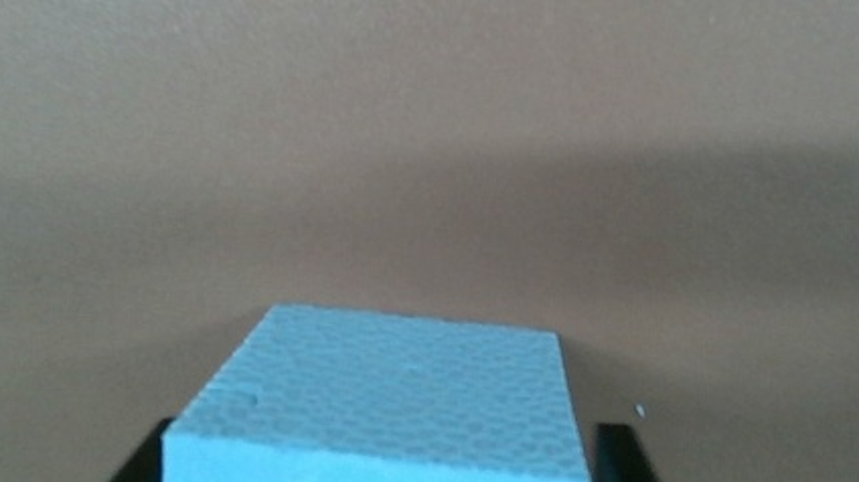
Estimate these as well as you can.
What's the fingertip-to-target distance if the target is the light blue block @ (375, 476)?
2.2 in.
